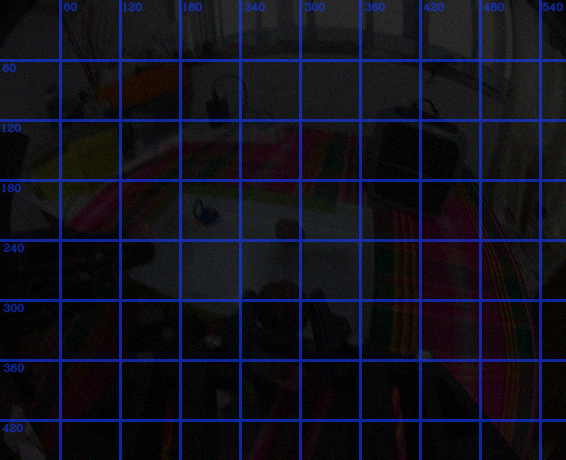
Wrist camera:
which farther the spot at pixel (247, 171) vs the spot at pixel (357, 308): spot at pixel (247, 171)
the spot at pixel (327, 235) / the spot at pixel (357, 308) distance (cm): 9.0
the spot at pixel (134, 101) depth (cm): 42.0
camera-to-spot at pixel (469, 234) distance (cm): 24.0
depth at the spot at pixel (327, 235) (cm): 24.3
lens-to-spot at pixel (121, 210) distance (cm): 30.5
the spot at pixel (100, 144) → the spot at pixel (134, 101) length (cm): 15.3
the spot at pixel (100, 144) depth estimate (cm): 35.8
